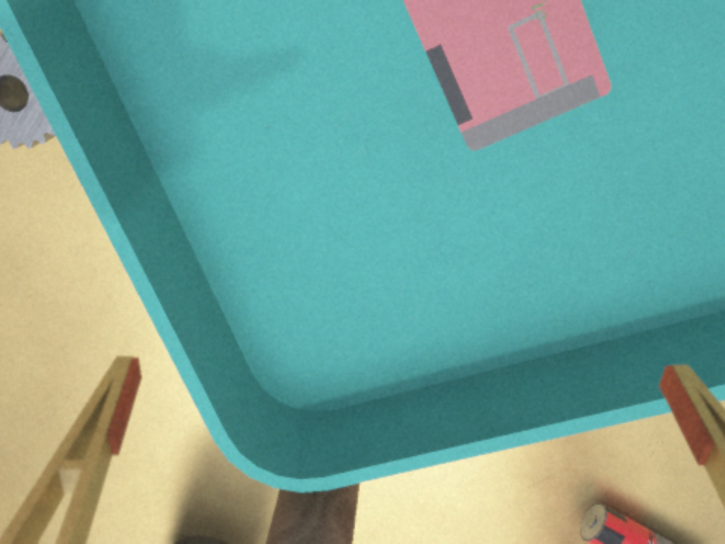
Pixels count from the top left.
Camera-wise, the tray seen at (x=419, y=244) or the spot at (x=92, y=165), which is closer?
The spot at (x=92, y=165).
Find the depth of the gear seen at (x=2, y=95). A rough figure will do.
11 inches or so.
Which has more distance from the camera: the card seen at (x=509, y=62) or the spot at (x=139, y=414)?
The spot at (x=139, y=414), it's more distant.
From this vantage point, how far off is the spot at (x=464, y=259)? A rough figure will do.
13 inches from the camera.
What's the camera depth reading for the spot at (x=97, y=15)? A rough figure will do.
About 11 inches.
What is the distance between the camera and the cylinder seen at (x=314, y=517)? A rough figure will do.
Maybe 13 inches.
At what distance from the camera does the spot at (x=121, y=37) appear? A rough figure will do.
It's about 11 inches away.
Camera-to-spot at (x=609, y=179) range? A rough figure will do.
Depth: 12 inches.
